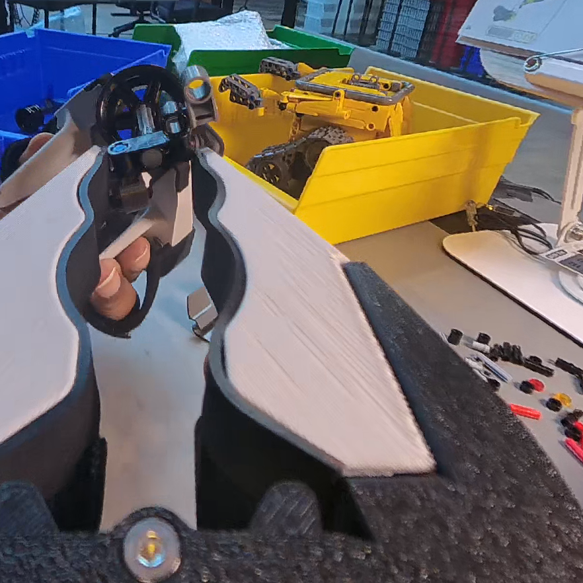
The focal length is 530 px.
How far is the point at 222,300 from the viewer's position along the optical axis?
0.346ft

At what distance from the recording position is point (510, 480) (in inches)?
2.93

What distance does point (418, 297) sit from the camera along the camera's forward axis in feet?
1.473

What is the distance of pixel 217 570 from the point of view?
2.16 inches

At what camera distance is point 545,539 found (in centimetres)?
7.0

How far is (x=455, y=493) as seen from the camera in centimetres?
7.1

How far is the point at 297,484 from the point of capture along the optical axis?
0.221ft

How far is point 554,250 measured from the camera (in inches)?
20.87
